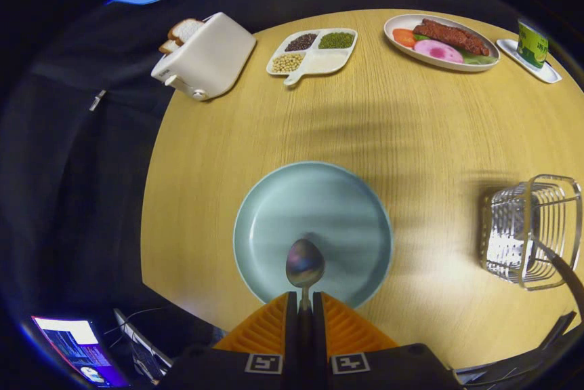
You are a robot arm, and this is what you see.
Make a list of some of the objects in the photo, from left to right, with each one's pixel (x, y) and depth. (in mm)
- white divided dish: [316, 61]; 301 mm
- light blue plate: [328, 205]; 269 mm

